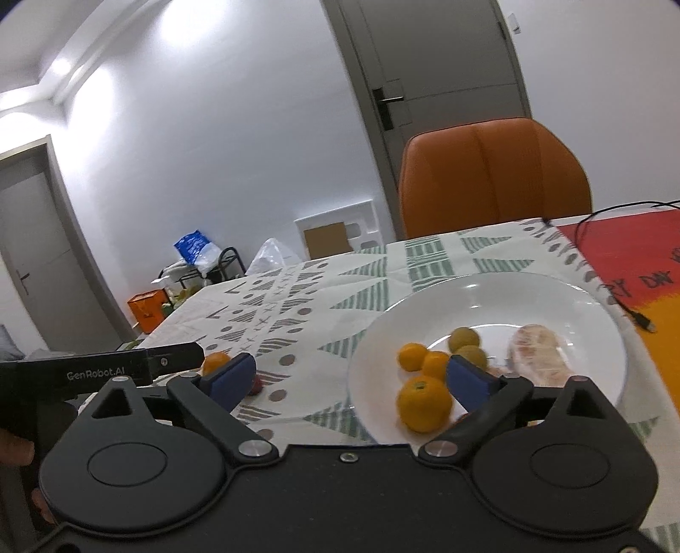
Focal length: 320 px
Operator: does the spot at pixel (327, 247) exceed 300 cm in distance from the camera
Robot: no
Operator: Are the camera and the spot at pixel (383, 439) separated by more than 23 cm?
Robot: no
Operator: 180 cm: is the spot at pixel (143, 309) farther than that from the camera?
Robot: yes
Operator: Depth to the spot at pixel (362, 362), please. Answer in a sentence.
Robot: From the viewpoint of this photo, the spot at pixel (362, 362) is 24 cm away.
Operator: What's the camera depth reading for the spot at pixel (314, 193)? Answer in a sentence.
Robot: The camera sees the spot at pixel (314, 193) at a depth of 175 cm.
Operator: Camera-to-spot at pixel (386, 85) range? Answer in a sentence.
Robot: The z-distance from the camera to the spot at pixel (386, 85) is 140 cm.
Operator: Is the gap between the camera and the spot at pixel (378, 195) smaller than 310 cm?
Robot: yes
